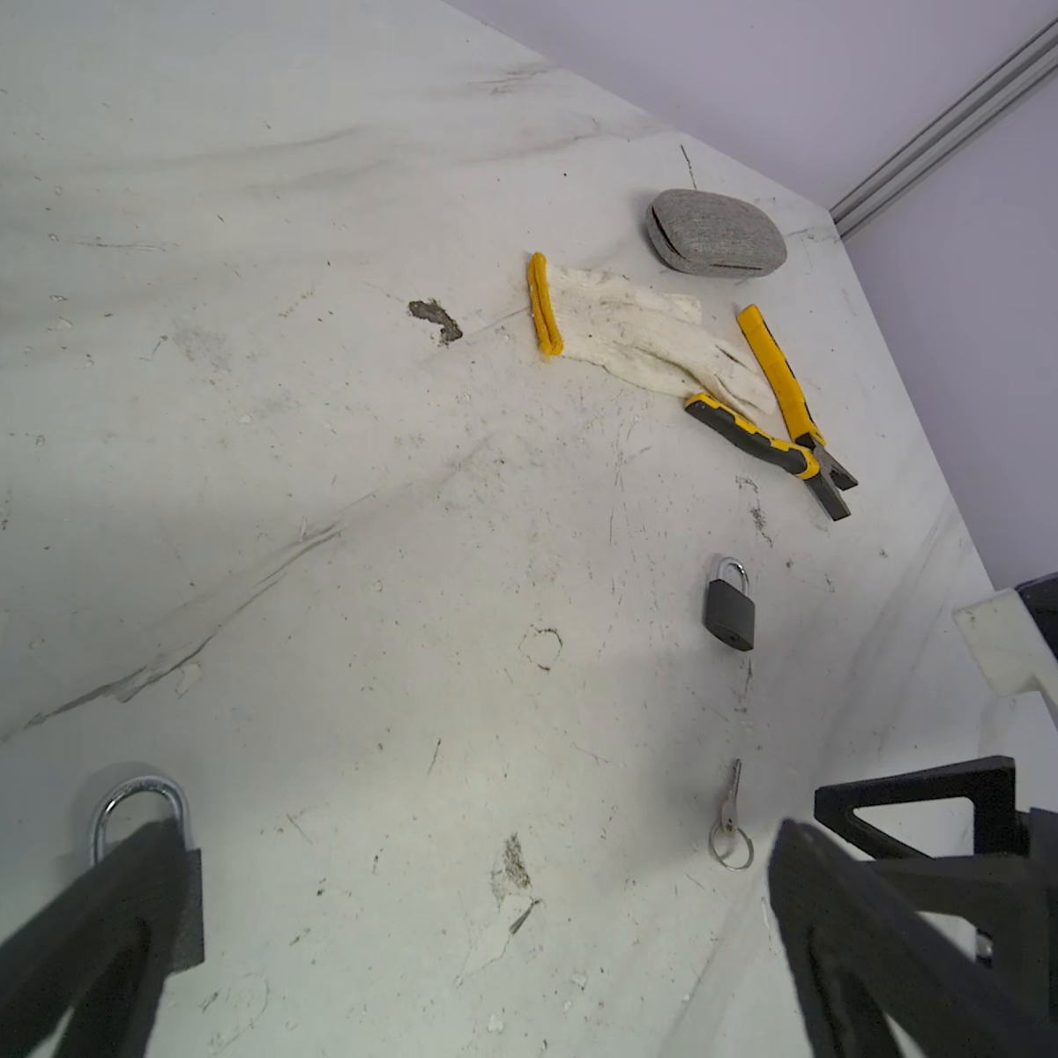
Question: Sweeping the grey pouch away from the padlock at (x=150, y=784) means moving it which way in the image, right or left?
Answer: Right.

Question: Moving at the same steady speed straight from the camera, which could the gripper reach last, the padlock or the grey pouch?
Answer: The grey pouch.

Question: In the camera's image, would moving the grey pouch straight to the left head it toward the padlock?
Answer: Yes.

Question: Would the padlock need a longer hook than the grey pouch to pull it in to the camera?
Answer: No.

